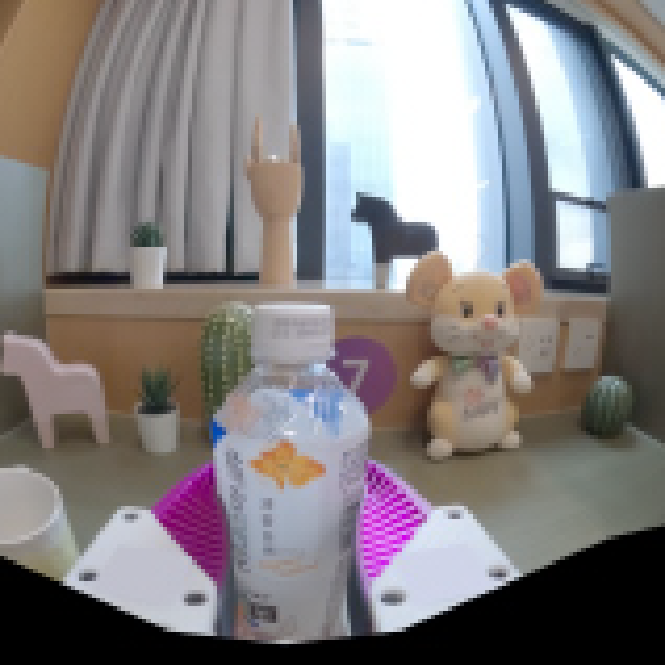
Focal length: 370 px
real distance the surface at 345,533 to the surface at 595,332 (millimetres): 648
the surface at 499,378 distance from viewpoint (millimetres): 441
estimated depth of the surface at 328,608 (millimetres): 117
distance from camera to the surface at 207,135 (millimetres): 694
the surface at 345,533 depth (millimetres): 111
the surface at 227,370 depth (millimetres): 406
